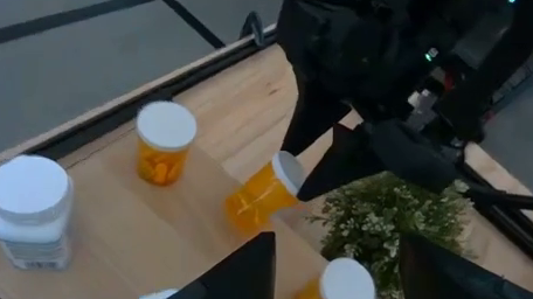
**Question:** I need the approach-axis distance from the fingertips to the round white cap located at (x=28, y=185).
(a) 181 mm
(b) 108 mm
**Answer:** b

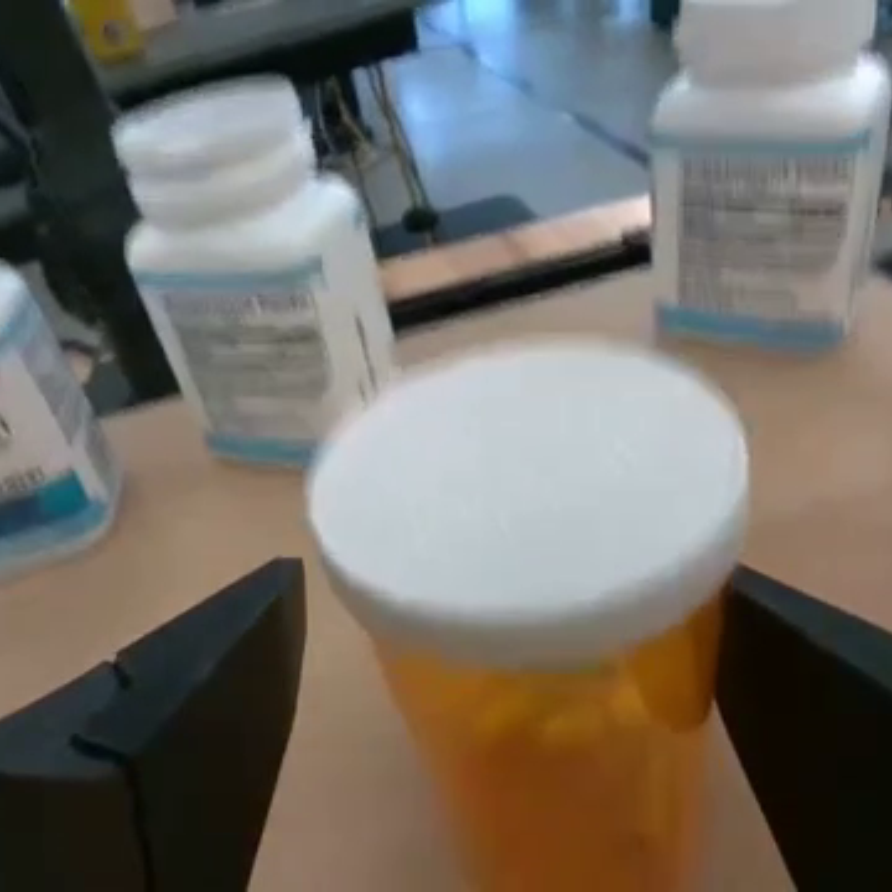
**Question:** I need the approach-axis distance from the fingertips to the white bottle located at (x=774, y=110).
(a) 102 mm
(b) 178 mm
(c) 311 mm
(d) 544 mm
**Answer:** a

